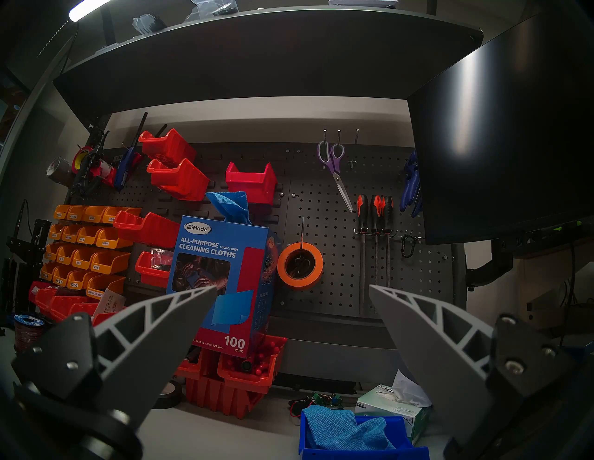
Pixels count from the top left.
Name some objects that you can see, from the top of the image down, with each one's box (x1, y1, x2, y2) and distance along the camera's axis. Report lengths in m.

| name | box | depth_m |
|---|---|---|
| red plastic bin | [139, 129, 196, 168] | 0.610 |
| purple scissors | [317, 129, 353, 213] | 0.578 |
| blue pliers | [400, 150, 423, 217] | 0.504 |
| red plastic bin | [147, 159, 209, 201] | 0.583 |
| red plastic bin | [226, 162, 277, 205] | 0.549 |
| blue cloth | [205, 191, 252, 225] | 0.452 |
| screwdriver | [357, 195, 369, 315] | 0.596 |
| screwdriver | [371, 195, 382, 285] | 0.590 |
| screwdriver | [382, 196, 394, 288] | 0.591 |
| red plastic bin | [113, 211, 180, 248] | 0.558 |
| tissue box | [167, 216, 280, 357] | 0.408 |
| orange tape roll | [277, 243, 323, 290] | 0.566 |
| orange plastic bin | [90, 251, 130, 274] | 0.633 |
| red plastic bin | [135, 252, 170, 288] | 0.478 |
| tissue box | [354, 385, 431, 445] | 0.383 |
| blue cloth | [302, 405, 395, 451] | 0.299 |

